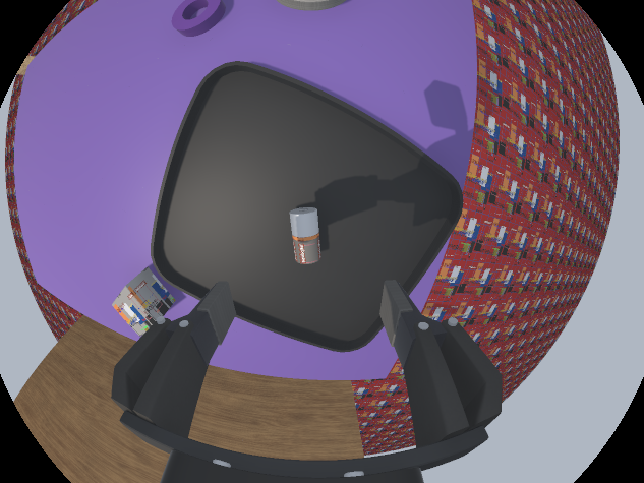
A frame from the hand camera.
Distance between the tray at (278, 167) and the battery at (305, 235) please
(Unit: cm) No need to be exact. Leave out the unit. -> 7
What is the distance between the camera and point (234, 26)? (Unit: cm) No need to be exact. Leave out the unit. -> 14
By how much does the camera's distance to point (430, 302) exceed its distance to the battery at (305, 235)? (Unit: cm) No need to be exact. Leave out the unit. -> 97
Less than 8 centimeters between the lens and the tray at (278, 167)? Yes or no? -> no
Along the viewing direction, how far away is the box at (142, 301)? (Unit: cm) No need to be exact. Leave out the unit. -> 20
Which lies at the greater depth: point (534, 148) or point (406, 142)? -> point (534, 148)
